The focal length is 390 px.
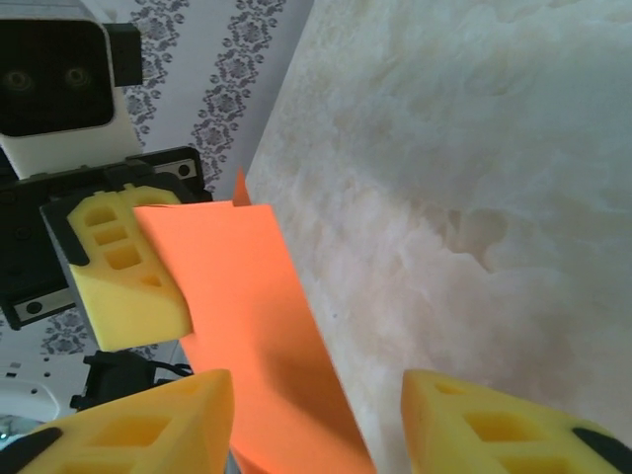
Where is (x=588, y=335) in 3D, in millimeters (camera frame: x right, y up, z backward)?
(94, -32, -132)

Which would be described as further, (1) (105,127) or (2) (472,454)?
(1) (105,127)

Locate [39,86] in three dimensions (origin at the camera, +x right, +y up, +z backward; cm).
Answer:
(-9.2, 5.1, -12.7)

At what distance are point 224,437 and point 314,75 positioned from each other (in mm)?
466

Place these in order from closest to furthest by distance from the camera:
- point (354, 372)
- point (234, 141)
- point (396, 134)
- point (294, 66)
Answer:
point (354, 372) < point (396, 134) < point (294, 66) < point (234, 141)

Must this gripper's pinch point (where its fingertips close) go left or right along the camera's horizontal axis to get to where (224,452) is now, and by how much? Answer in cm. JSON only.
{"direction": "left", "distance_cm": 2.1}

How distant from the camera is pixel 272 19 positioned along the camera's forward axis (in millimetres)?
612

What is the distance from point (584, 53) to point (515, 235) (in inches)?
3.22

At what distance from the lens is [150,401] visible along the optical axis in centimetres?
7.3

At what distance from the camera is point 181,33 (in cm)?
58.6

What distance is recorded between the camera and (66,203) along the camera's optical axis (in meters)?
0.133

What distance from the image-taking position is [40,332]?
699mm

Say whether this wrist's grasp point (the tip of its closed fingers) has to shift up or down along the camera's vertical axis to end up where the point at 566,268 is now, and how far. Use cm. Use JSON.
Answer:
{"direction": "up", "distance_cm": 2.5}

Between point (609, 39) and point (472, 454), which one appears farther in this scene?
point (609, 39)

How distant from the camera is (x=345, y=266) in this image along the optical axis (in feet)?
0.940

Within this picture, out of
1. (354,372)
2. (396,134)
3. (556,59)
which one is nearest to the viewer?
(556,59)

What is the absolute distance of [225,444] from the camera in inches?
3.39

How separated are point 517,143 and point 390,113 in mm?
127

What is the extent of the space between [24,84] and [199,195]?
0.265ft

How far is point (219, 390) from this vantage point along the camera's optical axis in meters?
0.081

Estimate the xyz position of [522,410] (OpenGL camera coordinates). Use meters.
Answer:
(0.037, -0.030, -0.069)

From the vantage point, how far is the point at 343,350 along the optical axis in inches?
10.18

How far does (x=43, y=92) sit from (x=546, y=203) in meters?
0.193

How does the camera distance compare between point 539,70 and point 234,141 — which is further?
point 234,141

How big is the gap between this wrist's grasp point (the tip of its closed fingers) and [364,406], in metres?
0.146

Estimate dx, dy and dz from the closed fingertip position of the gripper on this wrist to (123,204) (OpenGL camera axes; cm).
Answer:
(-6.9, 4.8, -4.4)
